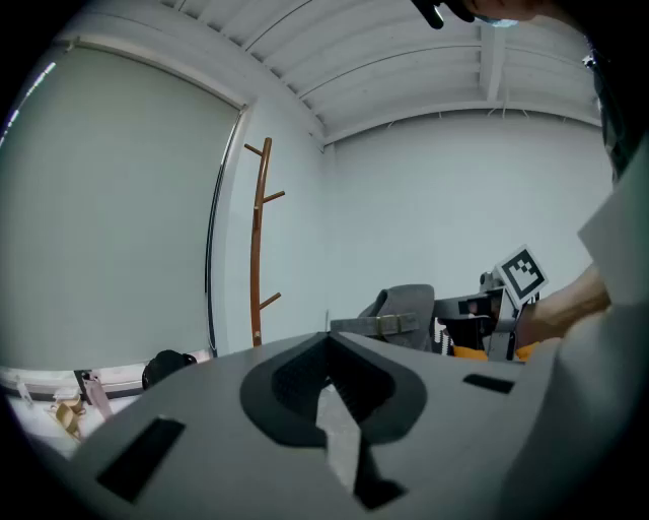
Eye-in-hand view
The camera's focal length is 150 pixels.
From where this photo was taken, how far away is the cap at column 406, row 311?
It's roughly 15.7cm from the lens.
Order the spot at pixel column 422, row 236 and the spot at pixel column 258, row 223 by distance to the camera: which is closest?
It's the spot at pixel column 258, row 223.
Please tell me whether the spot at pixel column 320, row 259 or the spot at pixel column 198, row 306 is farther from the camera.
the spot at pixel column 320, row 259
From where this photo was taken, how far away is the spot at pixel column 312, row 301?
The camera is 130.2cm from the spot at pixel column 312, row 301.
What's the range from the camera to the spot at pixel column 430, row 277?
It's roughly 106.3cm from the lens.
